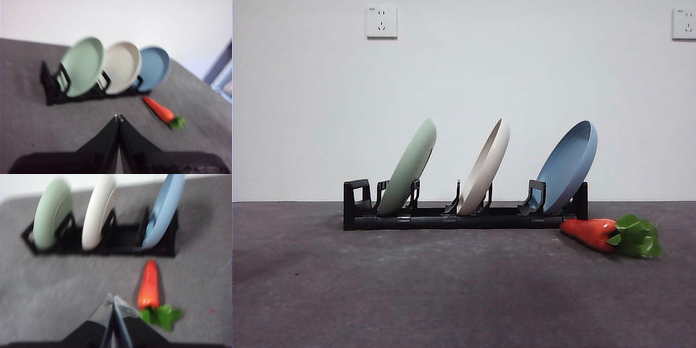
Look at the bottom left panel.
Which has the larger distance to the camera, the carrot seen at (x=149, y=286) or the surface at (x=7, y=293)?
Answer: The surface at (x=7, y=293), by depth.
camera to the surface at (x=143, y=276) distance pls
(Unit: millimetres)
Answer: Estimated at 464 mm.
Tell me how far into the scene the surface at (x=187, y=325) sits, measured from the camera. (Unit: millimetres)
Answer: It's roughly 365 mm from the lens.
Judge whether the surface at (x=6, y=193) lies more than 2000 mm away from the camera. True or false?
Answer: false
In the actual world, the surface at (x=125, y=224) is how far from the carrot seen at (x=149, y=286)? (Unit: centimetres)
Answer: They're about 23.3 cm apart.
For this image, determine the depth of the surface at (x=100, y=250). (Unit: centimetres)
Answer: Roughly 53.7 cm.
